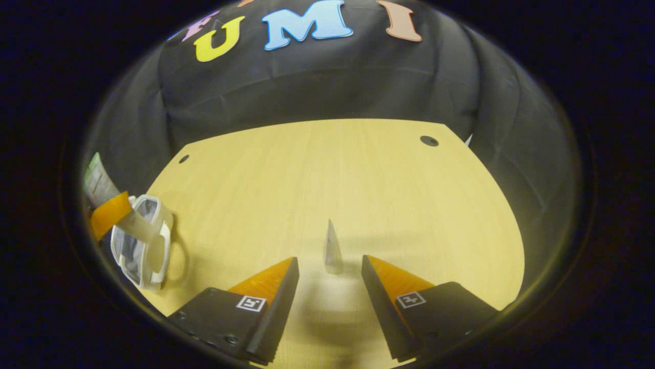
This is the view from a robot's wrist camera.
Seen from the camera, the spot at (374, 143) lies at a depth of 35.8 cm.
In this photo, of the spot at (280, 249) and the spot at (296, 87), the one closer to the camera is the spot at (280, 249).
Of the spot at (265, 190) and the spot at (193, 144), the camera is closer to the spot at (265, 190).
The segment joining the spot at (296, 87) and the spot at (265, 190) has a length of 50.8 cm.
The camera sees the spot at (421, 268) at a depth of 16.6 cm.
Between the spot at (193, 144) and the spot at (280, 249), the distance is 69.8 cm.
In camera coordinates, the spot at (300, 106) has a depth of 57.9 cm.
